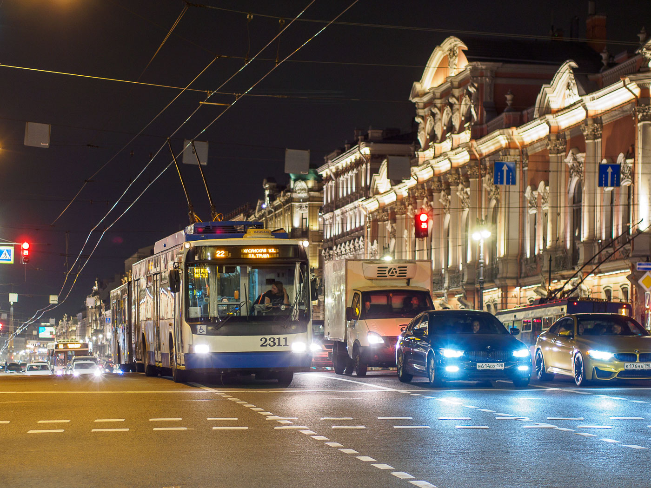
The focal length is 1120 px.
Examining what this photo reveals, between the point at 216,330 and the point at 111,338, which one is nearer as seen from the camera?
the point at 216,330

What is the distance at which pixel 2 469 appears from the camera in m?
9.89

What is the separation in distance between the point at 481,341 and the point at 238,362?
189 inches

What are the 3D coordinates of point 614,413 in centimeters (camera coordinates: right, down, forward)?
(399, 234, 1545)

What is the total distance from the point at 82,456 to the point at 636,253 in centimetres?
3355

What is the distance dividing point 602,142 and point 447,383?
83.4ft

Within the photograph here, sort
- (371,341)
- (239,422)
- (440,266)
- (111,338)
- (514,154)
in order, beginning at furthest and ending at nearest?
(440,266), (514,154), (111,338), (371,341), (239,422)

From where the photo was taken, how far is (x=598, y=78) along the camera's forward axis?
49.3 m

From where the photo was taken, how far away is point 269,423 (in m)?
14.1

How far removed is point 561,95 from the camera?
5019 centimetres

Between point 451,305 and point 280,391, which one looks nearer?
point 280,391

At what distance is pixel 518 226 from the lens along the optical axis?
56031 mm

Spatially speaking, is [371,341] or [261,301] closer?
[261,301]

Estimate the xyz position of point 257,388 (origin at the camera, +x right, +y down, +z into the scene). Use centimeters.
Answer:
(-135, 289, 2236)

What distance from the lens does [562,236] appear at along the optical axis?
1962 inches

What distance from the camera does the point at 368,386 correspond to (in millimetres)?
22562

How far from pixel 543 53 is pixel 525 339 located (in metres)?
26.0

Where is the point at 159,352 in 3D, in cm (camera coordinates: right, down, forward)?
(-401, 264, 2703)

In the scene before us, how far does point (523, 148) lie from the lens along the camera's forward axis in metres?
55.7

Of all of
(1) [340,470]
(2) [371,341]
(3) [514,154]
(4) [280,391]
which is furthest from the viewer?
(3) [514,154]

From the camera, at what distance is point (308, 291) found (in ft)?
74.6

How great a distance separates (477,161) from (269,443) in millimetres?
50377

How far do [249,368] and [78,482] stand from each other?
1333cm
